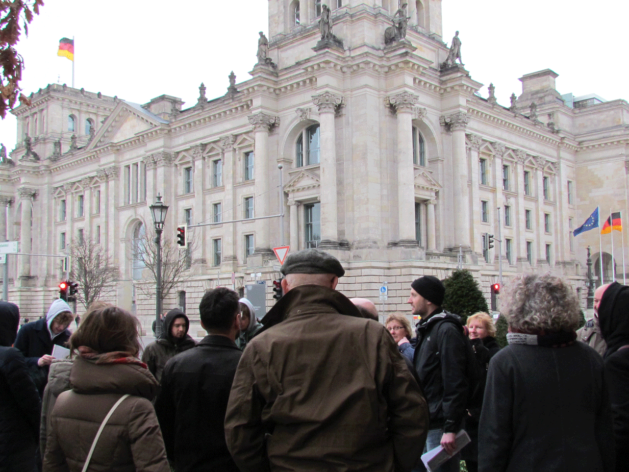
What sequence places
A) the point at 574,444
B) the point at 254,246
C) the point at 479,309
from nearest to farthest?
the point at 574,444, the point at 479,309, the point at 254,246

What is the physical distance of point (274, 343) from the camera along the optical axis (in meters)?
3.08

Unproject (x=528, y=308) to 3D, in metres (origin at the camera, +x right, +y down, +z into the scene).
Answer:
(1.13, 0.39, 3.42)

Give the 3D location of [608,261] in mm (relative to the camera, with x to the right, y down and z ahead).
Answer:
(26408, 2299, 58046)

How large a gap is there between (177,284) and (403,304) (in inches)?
764

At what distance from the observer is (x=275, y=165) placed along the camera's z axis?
44874mm

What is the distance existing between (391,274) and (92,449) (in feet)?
121

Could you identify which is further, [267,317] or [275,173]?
[275,173]

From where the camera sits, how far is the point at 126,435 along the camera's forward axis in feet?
11.0

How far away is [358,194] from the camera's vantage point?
133ft

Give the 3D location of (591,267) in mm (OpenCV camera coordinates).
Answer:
(24566, 2767, 57303)

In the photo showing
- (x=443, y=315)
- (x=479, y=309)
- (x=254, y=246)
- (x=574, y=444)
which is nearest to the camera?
(x=574, y=444)

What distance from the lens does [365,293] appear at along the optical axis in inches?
1528

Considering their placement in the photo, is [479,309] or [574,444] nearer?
[574,444]

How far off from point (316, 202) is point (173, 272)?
11.5m

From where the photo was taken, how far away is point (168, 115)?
56.1 meters

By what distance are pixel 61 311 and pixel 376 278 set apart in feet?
107

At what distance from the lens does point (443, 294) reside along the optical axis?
5712 mm

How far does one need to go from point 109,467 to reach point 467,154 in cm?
4643

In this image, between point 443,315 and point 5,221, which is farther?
point 5,221

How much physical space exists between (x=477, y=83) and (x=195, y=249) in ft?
78.2

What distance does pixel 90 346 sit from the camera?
3.59 m

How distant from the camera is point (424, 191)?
44038mm
